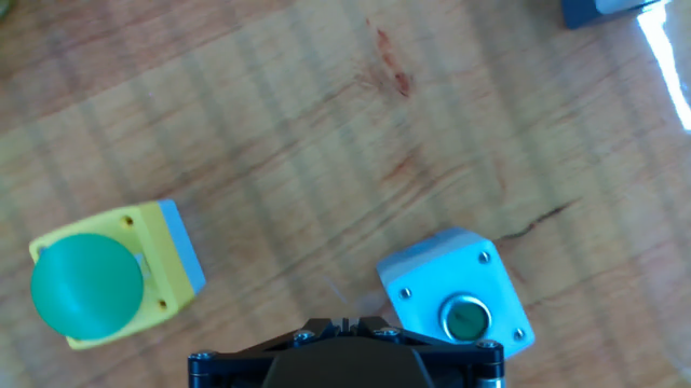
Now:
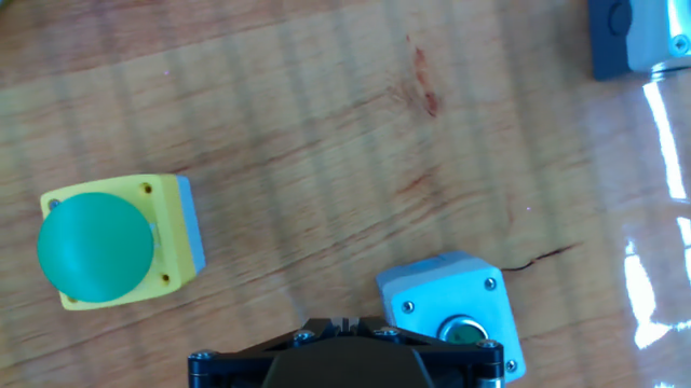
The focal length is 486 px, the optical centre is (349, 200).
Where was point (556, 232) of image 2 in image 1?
[552, 191]
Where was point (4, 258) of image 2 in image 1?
[15, 306]
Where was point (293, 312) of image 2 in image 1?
[298, 314]
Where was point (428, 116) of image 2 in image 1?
[401, 98]
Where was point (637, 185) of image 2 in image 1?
[629, 130]
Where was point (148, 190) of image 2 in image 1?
[130, 222]
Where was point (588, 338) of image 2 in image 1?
[602, 293]
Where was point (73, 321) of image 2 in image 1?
[91, 356]
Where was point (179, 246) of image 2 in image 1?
[171, 270]
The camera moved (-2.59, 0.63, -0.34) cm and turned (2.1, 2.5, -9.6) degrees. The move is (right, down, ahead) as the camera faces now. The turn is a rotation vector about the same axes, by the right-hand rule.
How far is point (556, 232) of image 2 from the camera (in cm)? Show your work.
Same point in image 1: (552, 191)
Lens distortion: small
Without the rotation = (552, 191) rotated by (-2.1, -2.5, 9.6) degrees = (525, 240)
Disparity in x = 525 − 556 = -31 px
Pixels from centre = 525 − 349 = 176 px
Depth = (focal length × move right − pixels from centre × move ahead) / disparity = (486 × (-2.59) − 176 × (-0.34)) / (-31) = (-1258.74 − (-59.84)) / (-31) = -1198.9 / (-31) = 38.7 cm
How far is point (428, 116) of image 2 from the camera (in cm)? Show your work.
Same point in image 1: (401, 98)
Lens distortion: small
Without the rotation = (401, 98) rotated by (-2.1, -2.5, 9.6) degrees = (394, 125)
Disparity in x = 394 − 428 = -34 px
Pixels from centre = 394 − 349 = 45 px
Depth = (focal length × move right − pixels from centre × move ahead) / disparity = (486 × (-2.59) − 45 × (-0.34)) / (-34) = (-1258.74 − (-15.3)) / (-34) = -1243.44 / (-34) = 36.6 cm
